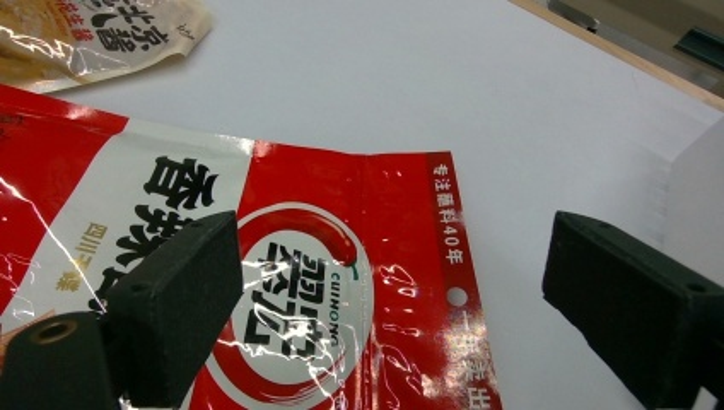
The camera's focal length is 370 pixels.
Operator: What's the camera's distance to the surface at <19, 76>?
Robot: 0.167 metres
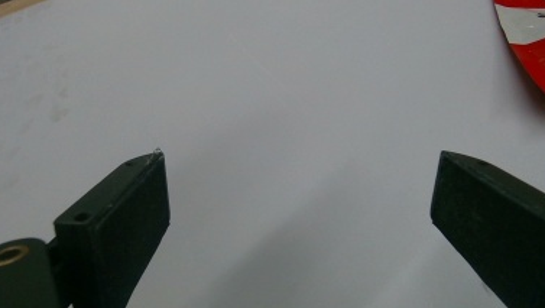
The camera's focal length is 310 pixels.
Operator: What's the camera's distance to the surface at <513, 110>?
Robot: 0.184 metres
